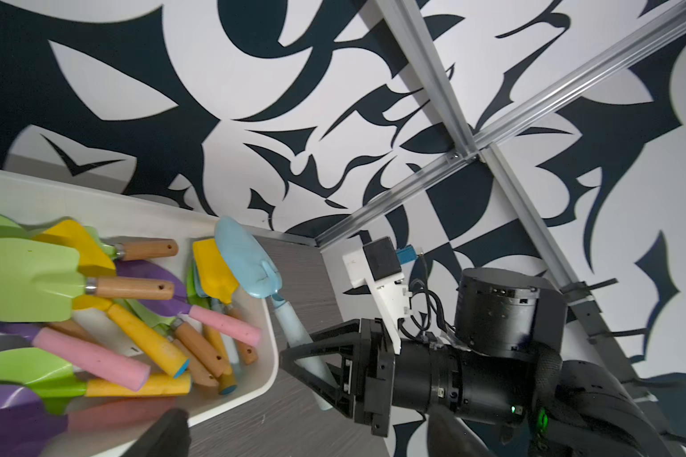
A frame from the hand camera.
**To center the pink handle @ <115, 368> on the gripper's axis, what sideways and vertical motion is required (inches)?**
7.0 in to the left; 5.1 in down.

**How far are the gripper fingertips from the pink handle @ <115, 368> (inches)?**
10.4 in.

